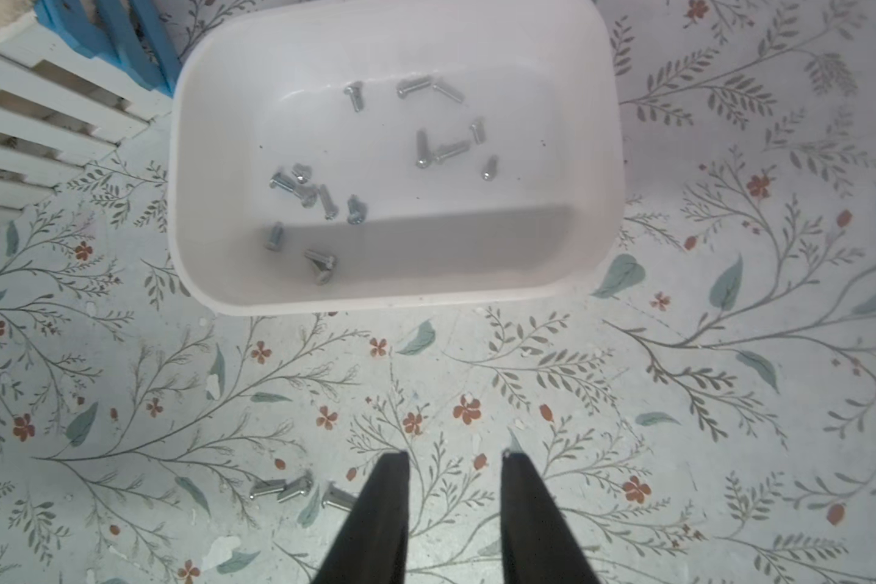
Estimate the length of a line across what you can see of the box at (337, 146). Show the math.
Actual size ≈ 24.6 cm
Endpoints: (169, 158), (620, 127)
Size in the image = √((620 - 169)² + (158 - 127)²) = 452 px
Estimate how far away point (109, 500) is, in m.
0.288
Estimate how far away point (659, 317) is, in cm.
24.7
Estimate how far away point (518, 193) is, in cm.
26.6
